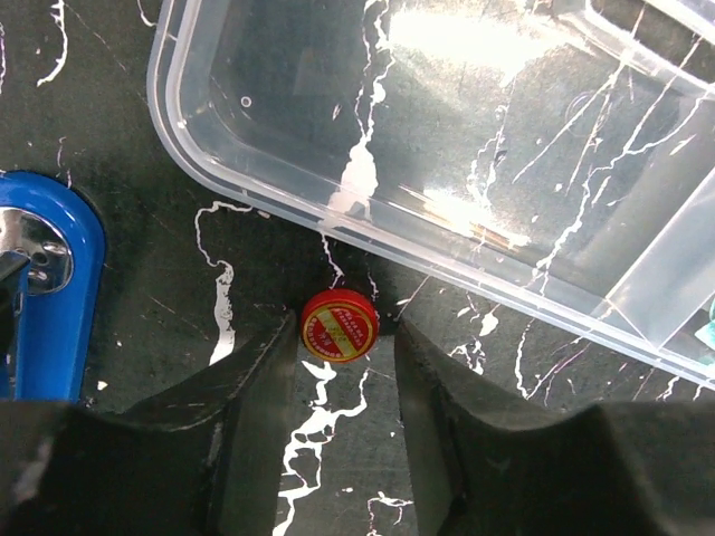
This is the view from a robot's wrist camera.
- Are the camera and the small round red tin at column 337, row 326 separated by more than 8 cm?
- yep
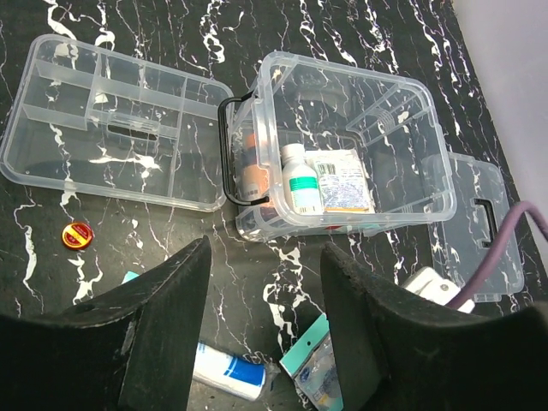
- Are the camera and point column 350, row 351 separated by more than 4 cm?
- yep
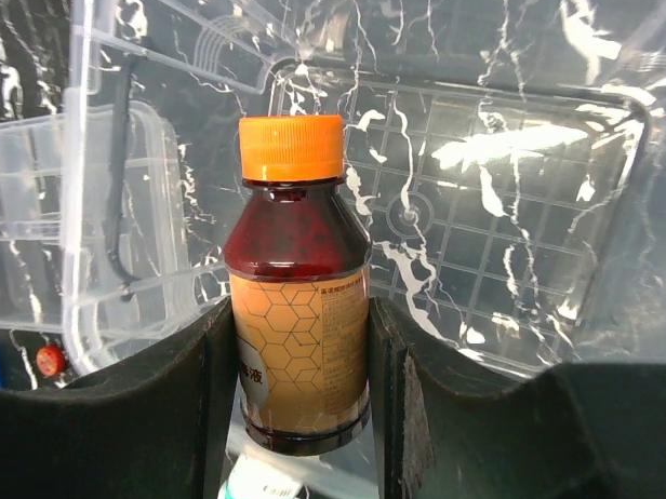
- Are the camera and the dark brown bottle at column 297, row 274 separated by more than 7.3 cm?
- yep
